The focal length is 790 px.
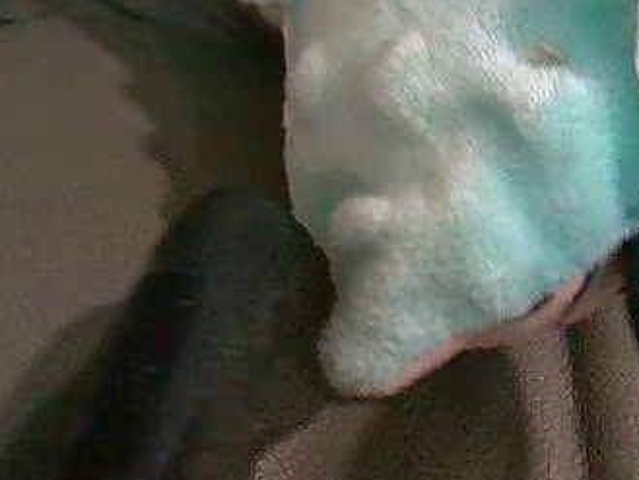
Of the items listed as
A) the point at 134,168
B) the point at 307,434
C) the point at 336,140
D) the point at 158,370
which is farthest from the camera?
the point at 134,168

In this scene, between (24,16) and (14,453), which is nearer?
(14,453)

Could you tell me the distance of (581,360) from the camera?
0.412ft

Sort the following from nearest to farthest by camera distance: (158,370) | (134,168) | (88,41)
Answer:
(158,370), (134,168), (88,41)

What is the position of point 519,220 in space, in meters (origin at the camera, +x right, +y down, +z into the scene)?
(0.022, -0.002, 0.083)

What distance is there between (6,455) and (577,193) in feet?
0.324

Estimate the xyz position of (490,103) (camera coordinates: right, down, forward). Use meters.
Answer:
(0.019, -0.015, 0.084)

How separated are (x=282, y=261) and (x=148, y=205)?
0.063 metres

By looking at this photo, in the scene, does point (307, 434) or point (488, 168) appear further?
point (307, 434)

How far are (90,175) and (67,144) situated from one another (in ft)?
0.044

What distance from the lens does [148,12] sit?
0.205 metres

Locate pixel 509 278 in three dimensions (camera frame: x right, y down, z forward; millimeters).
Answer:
(21, 4, 84)

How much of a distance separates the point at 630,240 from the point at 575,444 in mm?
41

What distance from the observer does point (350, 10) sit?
0.096 metres

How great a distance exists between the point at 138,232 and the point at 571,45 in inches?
3.62

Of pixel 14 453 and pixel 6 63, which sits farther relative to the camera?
pixel 6 63

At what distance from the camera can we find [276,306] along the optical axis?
0.092m

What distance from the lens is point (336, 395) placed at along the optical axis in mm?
123

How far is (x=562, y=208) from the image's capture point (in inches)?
3.22

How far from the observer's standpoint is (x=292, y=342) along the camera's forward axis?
3.96 inches

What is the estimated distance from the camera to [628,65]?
0.264 feet

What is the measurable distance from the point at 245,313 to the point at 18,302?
0.077m

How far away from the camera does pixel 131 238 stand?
148 millimetres
